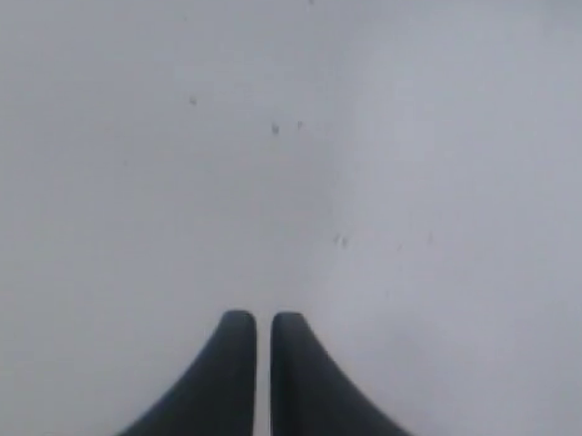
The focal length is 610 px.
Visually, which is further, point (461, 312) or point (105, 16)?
point (461, 312)

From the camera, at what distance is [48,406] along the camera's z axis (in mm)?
607

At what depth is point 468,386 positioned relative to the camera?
0.645 m

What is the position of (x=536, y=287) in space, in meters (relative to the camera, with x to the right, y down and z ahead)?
(0.246, 0.070, 0.631)

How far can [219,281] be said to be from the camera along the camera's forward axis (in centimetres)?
59.1

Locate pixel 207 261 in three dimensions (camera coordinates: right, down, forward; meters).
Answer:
(-0.080, 0.042, 0.587)

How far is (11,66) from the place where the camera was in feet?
1.781

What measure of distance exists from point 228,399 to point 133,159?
1.657 feet

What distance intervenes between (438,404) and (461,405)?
0.91 inches

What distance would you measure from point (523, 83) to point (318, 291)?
27.4 cm

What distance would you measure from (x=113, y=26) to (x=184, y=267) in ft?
0.747

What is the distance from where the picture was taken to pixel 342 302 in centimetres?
63.2

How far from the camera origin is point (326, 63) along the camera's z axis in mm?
549

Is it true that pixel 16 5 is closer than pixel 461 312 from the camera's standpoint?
Yes

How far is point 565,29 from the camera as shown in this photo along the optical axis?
0.527 meters

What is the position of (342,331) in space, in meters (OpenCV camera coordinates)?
(0.053, 0.117, 0.636)

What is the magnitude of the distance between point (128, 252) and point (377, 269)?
24.7cm

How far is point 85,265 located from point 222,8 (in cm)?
26.9

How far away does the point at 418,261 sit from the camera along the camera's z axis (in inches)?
24.59

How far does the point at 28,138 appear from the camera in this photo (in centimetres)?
55.7
